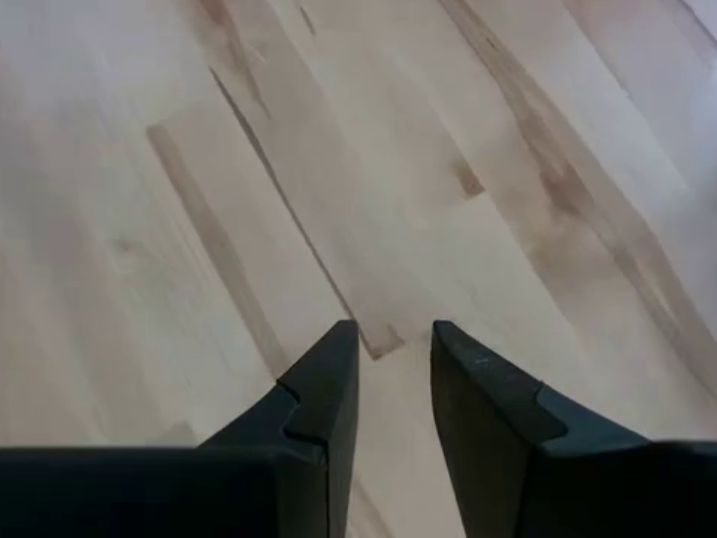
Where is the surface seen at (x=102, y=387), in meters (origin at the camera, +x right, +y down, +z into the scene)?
(-0.118, 0.055, 0.225)

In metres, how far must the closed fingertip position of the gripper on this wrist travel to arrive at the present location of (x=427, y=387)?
0.122

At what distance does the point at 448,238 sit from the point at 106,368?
0.562 feet

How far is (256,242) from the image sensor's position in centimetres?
23.4

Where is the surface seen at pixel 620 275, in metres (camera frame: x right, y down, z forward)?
(0.124, 0.003, 0.230)

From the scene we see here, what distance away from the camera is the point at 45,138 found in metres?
0.242

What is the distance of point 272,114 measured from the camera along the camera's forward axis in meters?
0.243

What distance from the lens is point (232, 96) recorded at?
244mm

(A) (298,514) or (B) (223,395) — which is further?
(B) (223,395)

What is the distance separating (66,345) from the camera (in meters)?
0.227

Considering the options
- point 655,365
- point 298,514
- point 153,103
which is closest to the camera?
point 298,514

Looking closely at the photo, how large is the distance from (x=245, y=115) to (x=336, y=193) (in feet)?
0.200

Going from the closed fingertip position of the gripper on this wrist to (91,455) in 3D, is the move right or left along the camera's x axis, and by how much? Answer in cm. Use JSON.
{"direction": "left", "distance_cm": 3.0}

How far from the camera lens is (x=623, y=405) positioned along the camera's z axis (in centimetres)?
22.1

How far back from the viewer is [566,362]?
0.224m

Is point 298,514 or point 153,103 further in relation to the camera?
point 153,103

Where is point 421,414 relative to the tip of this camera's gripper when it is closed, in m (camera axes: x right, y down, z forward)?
(0.018, 0.048, 0.113)

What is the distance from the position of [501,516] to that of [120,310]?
0.208m

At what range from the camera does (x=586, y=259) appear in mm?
231

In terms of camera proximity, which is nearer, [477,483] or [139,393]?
[477,483]

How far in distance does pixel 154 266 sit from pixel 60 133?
0.085 metres

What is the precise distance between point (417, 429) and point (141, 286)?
0.476ft

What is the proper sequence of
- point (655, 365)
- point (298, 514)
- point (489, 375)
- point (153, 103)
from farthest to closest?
1. point (153, 103)
2. point (655, 365)
3. point (489, 375)
4. point (298, 514)

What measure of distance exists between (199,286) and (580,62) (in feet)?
0.719

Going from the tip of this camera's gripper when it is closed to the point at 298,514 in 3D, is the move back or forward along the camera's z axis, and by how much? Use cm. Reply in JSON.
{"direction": "back", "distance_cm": 6.8}

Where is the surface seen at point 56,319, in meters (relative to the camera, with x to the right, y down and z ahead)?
(-0.143, 0.024, 0.229)

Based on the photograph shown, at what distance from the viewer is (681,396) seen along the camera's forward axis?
221 millimetres
